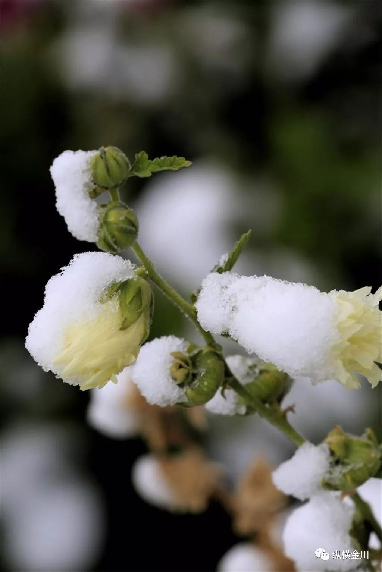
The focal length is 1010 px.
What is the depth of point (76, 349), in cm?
34.5
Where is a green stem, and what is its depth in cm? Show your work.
Pixel: (232, 382)
Opposite edges: (132, 247), (379, 537)
Size in the image = √((379 - 132)² + (537 - 247)²) = 381 px
Real size ≈ 15.3 cm
Depth = focal length × real size / size in the image = 1010 × 15.3 / 381 = 40.6 cm
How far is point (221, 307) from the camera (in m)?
0.36
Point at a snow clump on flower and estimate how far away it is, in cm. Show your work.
Pixel: (85, 323)
Opposite edges: (75, 384), (97, 252)
Size in the image = √((97 - 75)² + (384 - 252)²) = 134 px
Real size ≈ 4.7 cm
Depth = focal length × real size / size in the image = 1010 × 4.7 / 134 = 35.4 cm
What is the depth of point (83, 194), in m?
0.39
